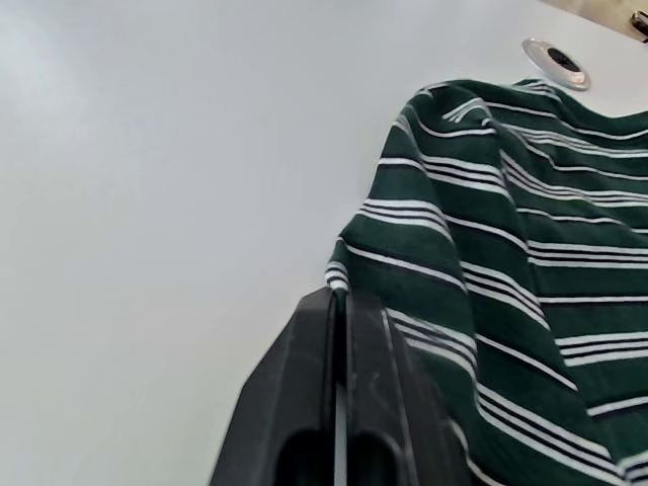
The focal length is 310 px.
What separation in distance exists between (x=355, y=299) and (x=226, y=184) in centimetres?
7.4

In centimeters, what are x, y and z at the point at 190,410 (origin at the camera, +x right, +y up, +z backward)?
(-3.8, -4.0, -8.4)

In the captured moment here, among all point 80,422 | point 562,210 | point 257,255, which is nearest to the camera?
point 80,422

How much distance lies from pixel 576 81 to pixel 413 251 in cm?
28.8

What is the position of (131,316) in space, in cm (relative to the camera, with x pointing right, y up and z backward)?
(-6.0, -1.6, -9.2)

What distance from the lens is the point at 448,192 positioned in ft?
0.436

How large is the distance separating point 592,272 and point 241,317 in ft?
0.478

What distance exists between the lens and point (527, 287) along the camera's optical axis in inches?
4.56

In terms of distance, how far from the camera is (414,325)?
0.310 feet

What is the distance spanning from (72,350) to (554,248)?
0.180 meters

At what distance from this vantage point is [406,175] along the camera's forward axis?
12.1 centimetres

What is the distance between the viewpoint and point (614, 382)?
0.106 meters

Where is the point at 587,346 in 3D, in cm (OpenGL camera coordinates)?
(9.4, -3.0, -11.2)

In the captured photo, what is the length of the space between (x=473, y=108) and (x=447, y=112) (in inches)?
0.53

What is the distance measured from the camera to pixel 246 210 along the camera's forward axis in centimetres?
11.7

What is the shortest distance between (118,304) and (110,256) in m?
0.017

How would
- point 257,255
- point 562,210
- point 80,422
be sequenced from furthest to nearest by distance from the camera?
point 562,210, point 257,255, point 80,422

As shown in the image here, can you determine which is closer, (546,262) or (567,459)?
(567,459)

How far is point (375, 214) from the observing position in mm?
113

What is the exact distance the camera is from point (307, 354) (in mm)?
64

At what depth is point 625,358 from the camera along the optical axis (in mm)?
112

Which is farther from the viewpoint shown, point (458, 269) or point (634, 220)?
point (634, 220)

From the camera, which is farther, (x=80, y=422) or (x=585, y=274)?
(x=585, y=274)
